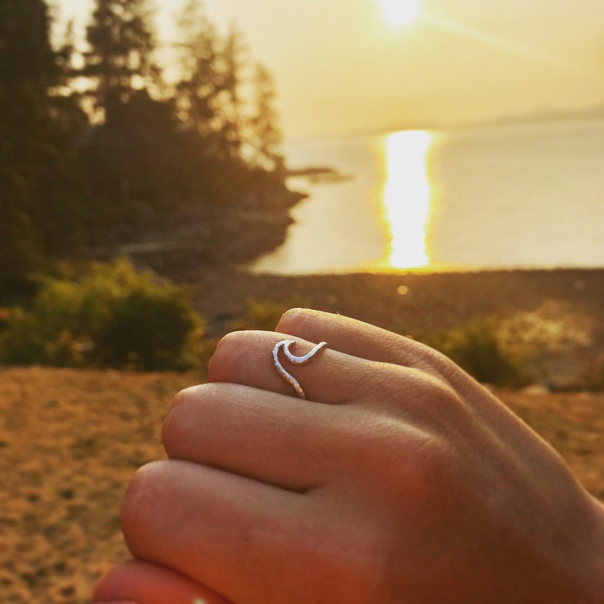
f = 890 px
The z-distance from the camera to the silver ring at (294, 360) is 23.6 centimetres.
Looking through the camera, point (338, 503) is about 21.6 centimetres away.
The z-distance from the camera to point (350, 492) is 21.8 centimetres.
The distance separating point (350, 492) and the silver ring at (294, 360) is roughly 3.8 centimetres.
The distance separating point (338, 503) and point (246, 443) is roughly 2.8 centimetres.
